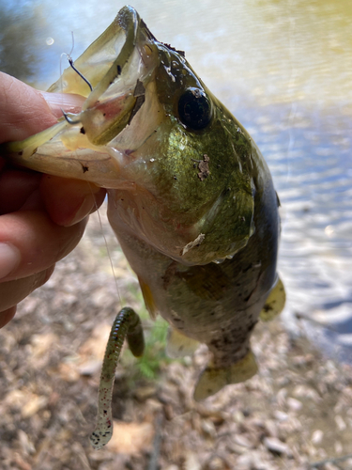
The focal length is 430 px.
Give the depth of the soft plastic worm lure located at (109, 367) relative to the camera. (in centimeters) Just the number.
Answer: 18.9
